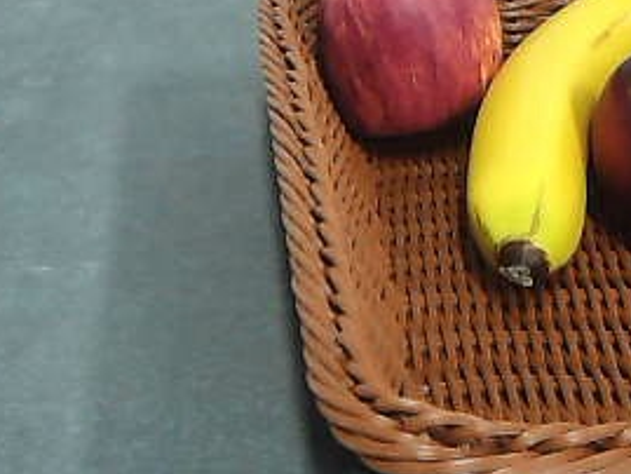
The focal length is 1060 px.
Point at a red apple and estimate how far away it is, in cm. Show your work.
Position in the image: (411, 26)
Opposite edges: (322, 52), (501, 25)
Size in pixels = sqrt((501 - 322)^2 + (52 - 25)^2) = 181 px
Real size ≈ 6.7 cm
Distance = focal length * real size / size in pixels = 1060 * 6.7 / 181 = 39.2 cm
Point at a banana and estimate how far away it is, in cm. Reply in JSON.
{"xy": [526, 167], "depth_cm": 33.6}
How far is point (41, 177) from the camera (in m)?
0.420
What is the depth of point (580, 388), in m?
0.305
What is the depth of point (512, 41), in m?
0.456
